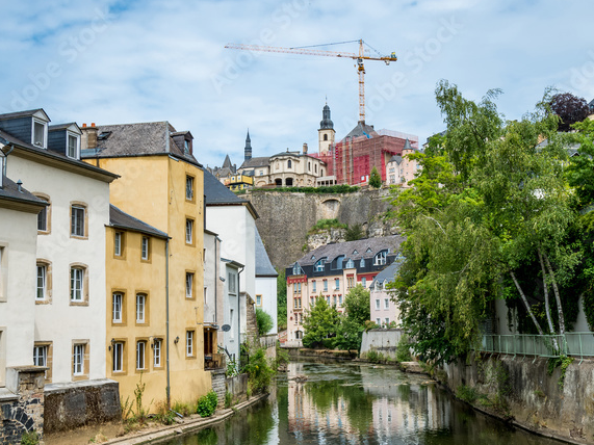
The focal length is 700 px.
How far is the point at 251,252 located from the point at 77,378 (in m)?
26.1

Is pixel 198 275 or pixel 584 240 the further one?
pixel 198 275

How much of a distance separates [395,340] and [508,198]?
5020 cm

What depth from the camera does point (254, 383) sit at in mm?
41236

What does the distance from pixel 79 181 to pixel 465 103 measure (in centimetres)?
1501

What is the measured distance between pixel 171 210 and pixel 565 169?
16699 millimetres

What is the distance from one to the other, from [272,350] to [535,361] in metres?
31.7

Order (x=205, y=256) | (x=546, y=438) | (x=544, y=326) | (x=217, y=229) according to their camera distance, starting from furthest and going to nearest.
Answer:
(x=217, y=229) → (x=205, y=256) → (x=544, y=326) → (x=546, y=438)

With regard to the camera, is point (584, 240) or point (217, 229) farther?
point (217, 229)

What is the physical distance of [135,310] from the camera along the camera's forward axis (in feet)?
93.7

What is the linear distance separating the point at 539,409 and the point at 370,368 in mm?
40803

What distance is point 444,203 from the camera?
116ft

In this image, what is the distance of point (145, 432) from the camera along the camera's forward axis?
27.2 m

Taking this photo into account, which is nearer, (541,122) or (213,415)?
(541,122)

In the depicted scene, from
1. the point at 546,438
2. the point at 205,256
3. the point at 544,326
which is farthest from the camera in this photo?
the point at 205,256

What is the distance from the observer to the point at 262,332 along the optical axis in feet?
187

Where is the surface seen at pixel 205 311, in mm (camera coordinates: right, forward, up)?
(-4685, 36252, -4588)

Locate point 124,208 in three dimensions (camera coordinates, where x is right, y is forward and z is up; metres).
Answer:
(-7.54, 31.17, 0.60)

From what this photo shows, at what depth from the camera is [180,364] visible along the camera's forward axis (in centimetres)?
3081

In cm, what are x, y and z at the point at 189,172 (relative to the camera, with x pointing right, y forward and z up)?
(-498, 3317, 234)

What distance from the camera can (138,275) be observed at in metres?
28.9

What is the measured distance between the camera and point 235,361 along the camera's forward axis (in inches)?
1573

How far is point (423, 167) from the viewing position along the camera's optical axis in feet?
128
